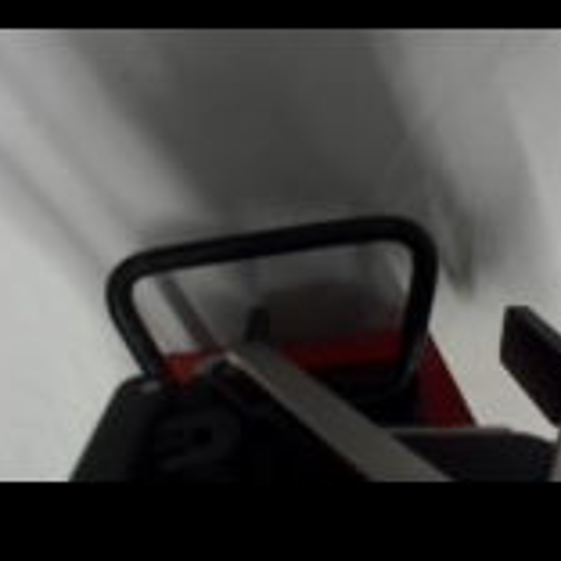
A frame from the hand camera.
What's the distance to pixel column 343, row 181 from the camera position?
Pixel column 343, row 181 sits about 15.9cm away.

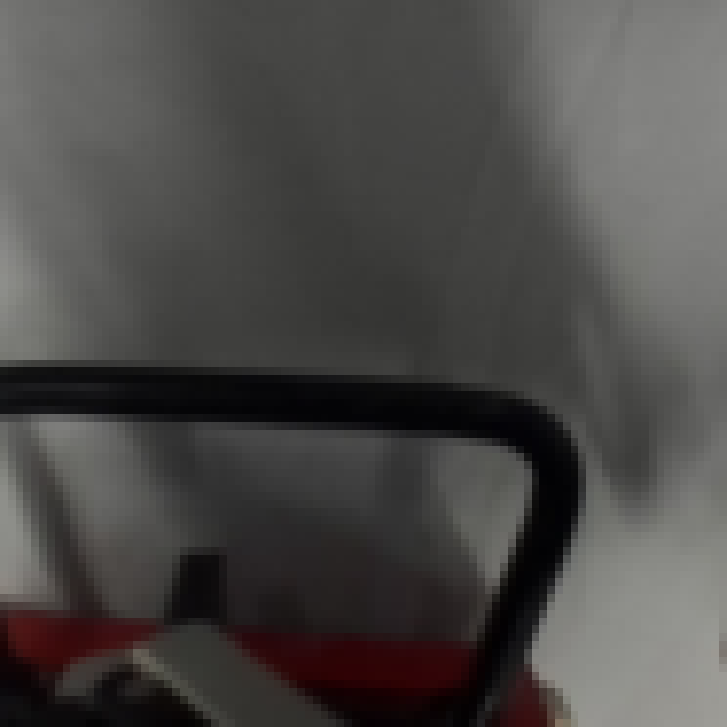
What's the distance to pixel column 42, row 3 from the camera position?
Pixel column 42, row 3 sits about 16.4cm away.

